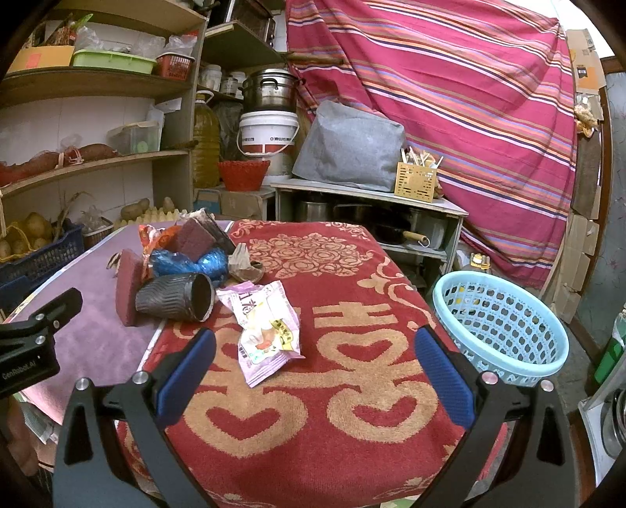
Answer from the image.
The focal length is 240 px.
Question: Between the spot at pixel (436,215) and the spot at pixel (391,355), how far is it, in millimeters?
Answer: 795 mm

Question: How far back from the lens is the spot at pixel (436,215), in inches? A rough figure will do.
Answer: 34 in

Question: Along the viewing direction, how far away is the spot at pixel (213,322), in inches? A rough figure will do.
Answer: 10 in

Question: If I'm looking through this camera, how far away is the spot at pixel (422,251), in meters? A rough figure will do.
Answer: 0.88 m

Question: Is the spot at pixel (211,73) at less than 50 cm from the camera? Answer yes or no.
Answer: No

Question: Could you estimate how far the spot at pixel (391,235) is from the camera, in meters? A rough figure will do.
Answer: 0.91 m

